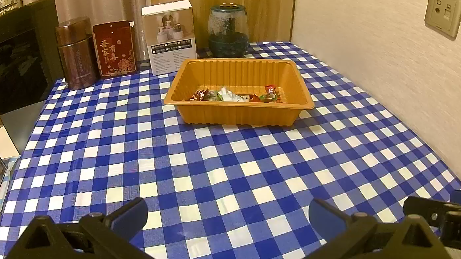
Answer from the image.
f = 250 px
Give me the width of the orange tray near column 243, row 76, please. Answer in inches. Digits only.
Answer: 10.8
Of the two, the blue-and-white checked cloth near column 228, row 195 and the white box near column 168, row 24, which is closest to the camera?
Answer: blue-and-white checked cloth
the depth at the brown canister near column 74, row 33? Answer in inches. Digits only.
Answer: 20.8
